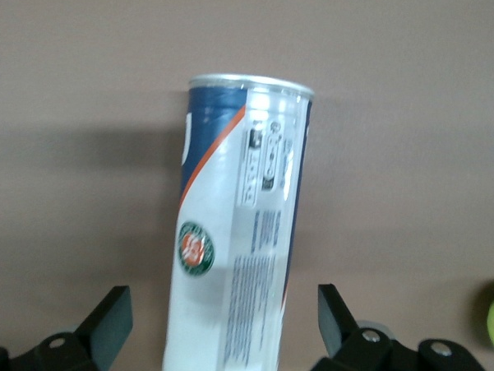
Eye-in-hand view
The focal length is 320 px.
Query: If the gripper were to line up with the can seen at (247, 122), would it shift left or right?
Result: Pretty sure it's right.
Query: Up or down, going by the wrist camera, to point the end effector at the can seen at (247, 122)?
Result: Move up in the image.
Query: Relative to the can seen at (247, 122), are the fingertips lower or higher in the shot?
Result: In the shot, the fingertips appear lower than the can seen at (247, 122).
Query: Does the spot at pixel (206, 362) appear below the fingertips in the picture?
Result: Yes.
